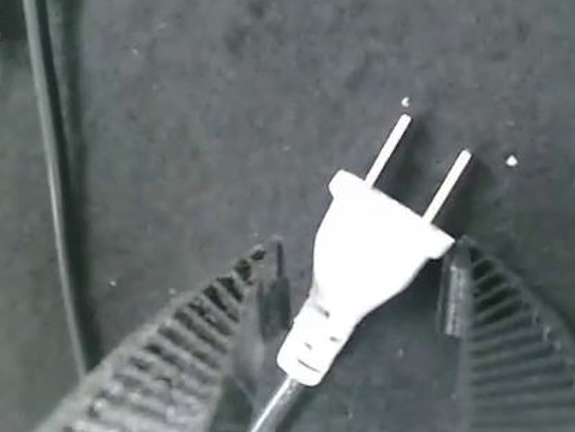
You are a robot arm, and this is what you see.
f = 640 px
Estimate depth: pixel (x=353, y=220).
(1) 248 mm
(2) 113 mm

2

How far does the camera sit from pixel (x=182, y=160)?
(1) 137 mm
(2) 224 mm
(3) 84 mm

1

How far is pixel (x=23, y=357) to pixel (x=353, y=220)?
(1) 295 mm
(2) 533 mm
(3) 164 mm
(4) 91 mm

4

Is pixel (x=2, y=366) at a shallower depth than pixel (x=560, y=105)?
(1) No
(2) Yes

1

